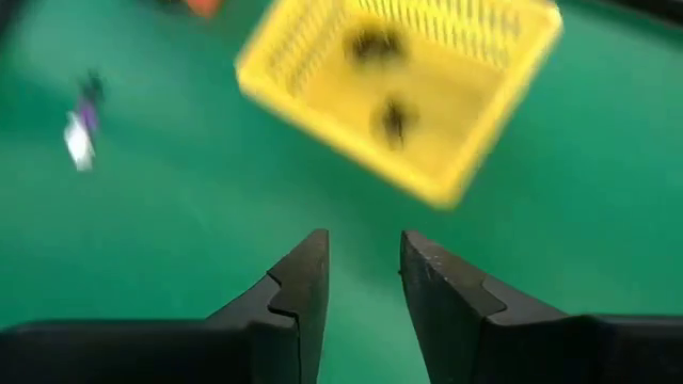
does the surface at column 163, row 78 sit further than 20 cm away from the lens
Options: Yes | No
Yes
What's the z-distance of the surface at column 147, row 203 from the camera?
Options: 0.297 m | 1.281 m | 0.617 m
0.297 m
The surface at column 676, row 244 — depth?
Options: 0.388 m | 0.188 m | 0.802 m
0.188 m
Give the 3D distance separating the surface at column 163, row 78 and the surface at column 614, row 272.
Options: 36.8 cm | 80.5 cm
36.8 cm
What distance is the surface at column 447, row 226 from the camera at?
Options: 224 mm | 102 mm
224 mm
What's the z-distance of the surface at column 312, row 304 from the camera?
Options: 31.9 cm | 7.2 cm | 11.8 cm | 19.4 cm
7.2 cm
